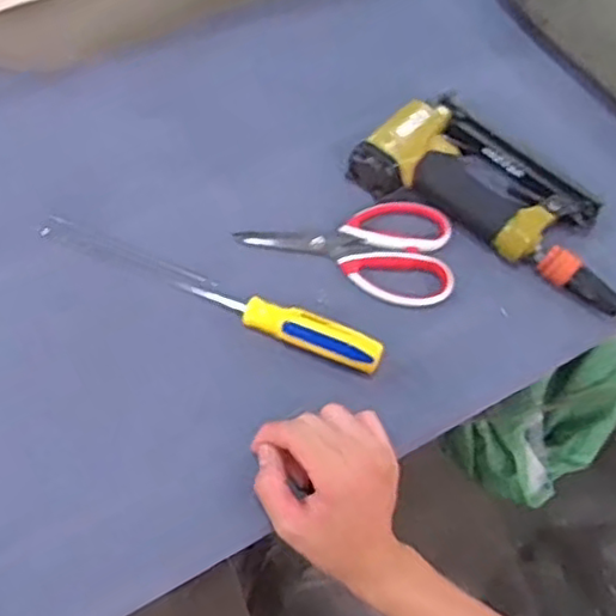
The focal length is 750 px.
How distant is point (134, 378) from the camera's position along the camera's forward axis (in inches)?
22.71

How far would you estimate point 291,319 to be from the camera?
1.933 feet

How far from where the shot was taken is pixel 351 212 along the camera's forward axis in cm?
67.4

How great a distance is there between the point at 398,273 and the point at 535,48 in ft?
1.03

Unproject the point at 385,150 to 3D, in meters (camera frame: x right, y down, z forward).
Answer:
(0.066, -0.136, 0.674)

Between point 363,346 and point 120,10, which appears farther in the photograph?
point 120,10

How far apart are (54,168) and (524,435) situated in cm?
60.7

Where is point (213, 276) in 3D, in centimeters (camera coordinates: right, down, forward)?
(-7.9, -2.5, 62.3)

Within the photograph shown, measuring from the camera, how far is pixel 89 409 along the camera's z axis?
561mm

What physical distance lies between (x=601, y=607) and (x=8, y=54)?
1234mm

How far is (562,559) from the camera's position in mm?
1301

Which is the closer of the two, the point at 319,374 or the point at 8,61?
the point at 319,374

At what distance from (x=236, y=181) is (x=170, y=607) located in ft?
2.40

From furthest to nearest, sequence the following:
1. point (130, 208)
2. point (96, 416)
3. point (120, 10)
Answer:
point (120, 10) → point (130, 208) → point (96, 416)

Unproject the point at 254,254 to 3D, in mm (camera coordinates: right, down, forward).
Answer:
(-46, -45, 639)

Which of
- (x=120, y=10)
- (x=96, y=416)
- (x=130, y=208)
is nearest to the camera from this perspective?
(x=96, y=416)

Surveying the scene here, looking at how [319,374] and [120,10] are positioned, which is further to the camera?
[120,10]

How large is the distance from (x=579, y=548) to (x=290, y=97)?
977 millimetres

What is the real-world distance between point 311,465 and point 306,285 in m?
0.17

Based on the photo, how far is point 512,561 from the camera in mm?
1286

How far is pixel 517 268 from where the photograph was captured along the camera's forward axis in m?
0.67

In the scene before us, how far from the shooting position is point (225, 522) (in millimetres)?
558

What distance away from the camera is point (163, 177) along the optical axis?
25.89 inches
